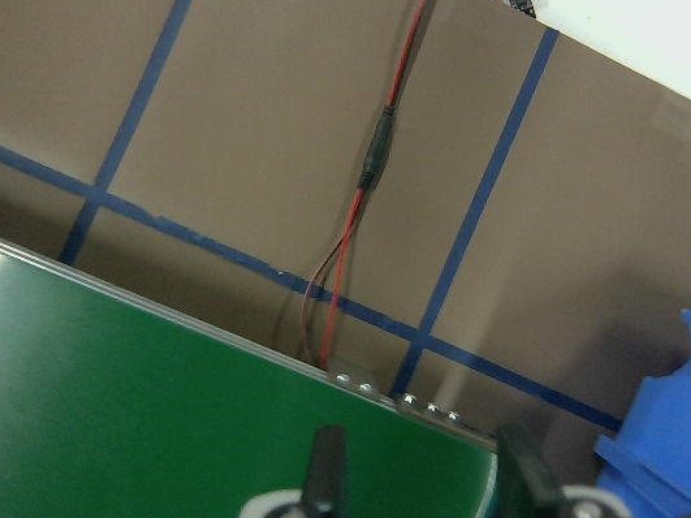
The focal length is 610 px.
Q1. How far is pixel column 361, row 311 from where the picture was taken?
(1) 55.6 inches
(2) 16.5 inches
(3) 30.3 inches
A1. (2)

Q2. Checking: how far is pixel column 361, row 311 from pixel column 653, row 96?
(1) 24.2 inches
(2) 10.2 inches
(3) 15.7 inches
(4) 6.6 inches
A2. (2)

Q3. How far back from the lens is pixel column 526, row 445?
(1) 5.7 inches
(2) 11.6 inches
(3) 4.0 inches
(4) 8.1 inches
A3. (1)

